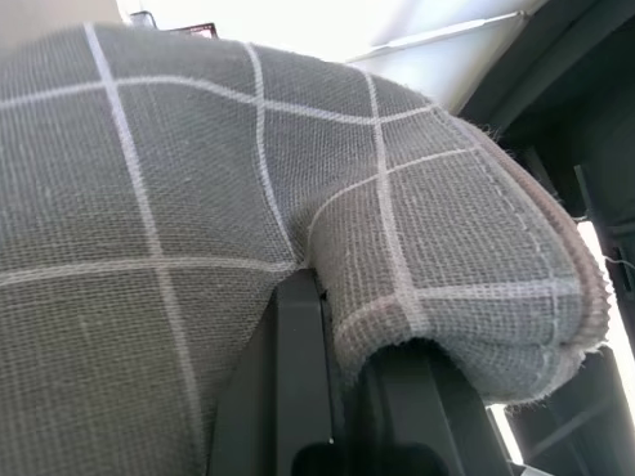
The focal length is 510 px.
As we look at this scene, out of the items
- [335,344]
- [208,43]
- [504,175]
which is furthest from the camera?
[208,43]

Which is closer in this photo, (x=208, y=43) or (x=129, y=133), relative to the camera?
(x=129, y=133)

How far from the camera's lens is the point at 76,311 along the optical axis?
0.237 feet

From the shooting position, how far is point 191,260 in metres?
0.084

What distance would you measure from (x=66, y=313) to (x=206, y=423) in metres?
0.026

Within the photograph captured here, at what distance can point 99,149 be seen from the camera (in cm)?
8.6

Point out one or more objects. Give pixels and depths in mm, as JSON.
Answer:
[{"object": "plaid cloth", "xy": [130, 261], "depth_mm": 79}]

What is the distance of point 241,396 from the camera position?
2.47 inches

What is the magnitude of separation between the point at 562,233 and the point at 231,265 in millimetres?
54

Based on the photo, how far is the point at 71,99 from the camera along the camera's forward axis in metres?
0.090

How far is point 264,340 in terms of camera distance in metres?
0.071

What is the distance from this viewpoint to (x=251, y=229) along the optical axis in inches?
3.90

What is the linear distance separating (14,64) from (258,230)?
58 mm

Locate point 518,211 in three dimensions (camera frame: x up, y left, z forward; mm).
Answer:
(4, -32, 83)

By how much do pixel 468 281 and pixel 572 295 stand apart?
0.050 feet

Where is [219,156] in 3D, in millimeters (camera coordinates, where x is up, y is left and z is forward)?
(17, 20, 103)

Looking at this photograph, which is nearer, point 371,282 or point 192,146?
point 371,282

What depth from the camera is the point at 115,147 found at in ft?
0.286
